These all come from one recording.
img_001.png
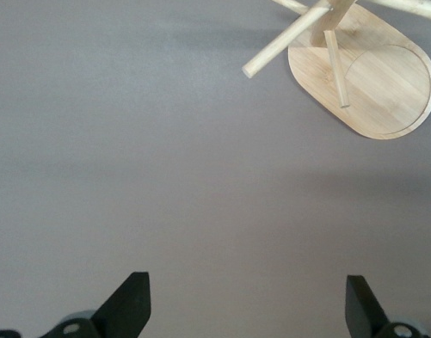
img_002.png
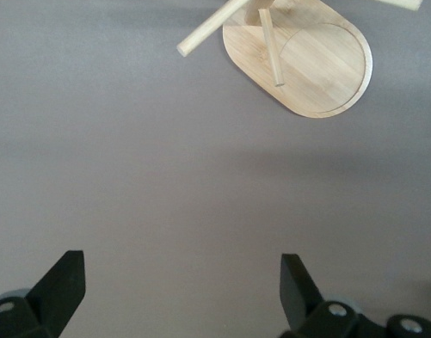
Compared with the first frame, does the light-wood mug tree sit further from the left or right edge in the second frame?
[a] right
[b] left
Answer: [a]
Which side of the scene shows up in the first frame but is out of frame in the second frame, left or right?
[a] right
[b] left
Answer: [b]
